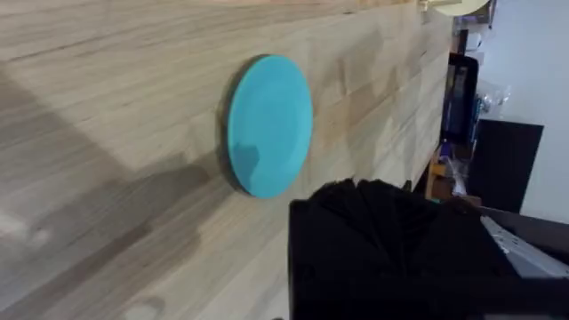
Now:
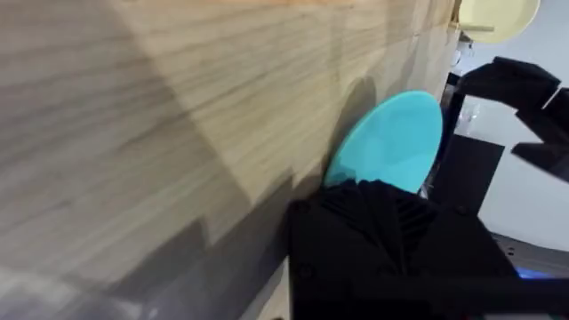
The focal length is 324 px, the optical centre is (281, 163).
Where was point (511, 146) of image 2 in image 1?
[551, 125]
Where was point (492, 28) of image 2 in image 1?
[460, 1]
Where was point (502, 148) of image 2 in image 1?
[541, 128]
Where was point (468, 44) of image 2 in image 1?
[488, 25]
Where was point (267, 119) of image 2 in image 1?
[116, 71]
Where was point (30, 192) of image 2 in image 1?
out of view
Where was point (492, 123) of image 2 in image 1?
[525, 103]
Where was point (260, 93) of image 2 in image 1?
[99, 51]
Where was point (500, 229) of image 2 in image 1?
[552, 216]
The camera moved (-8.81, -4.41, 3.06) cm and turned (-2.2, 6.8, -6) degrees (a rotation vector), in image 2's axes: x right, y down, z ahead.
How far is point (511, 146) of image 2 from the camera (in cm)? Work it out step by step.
In image 1: (551, 125)
Lens distortion: small
With the camera's turn undone = (551, 125) rotated by (2.2, -6.8, 6) degrees = (495, 140)
Shift in x = 495 - 511 = -16 px
Pixels from centre = 495 - 281 = 214 px
Depth = (focal length × move right - pixels from centre × move ahead) / shift = (324 × (-8.81) - 214 × 3.06) / (-16) = (-2854.44 - 654.84) / (-16) = -3509.28 / (-16) = 219.3 cm
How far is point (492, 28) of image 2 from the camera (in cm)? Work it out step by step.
In image 1: (460, 1)
Lens distortion: small
With the camera's turn undone = (460, 1) rotated by (2.2, -6.8, 6) degrees = (431, 12)
Shift in x = 431 - 492 = -61 px
Pixels from centre = 431 - 281 = 150 px
Depth = (focal length × move right - pixels from centre × move ahead) / shift = (324 × (-8.81) - 150 × 3.06) / (-61) = (-2854.44 - 459) / (-61) = -3313.44 / (-61) = 54.3 cm
